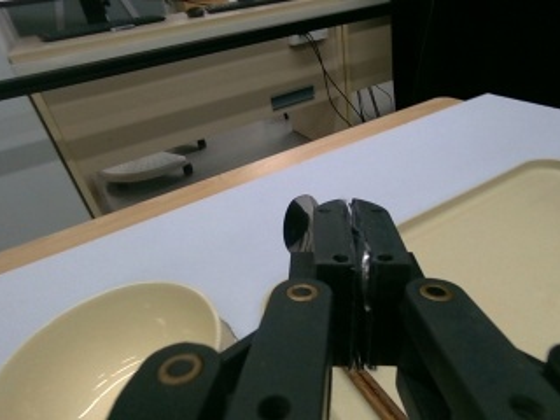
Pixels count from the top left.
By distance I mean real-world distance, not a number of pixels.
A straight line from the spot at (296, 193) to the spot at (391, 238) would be 0.38 m long.
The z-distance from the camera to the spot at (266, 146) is 2.13 m.
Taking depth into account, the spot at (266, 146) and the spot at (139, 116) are 0.85 m apart.
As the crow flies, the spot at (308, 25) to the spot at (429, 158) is 0.97 m.
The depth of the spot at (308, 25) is 1.27 m.
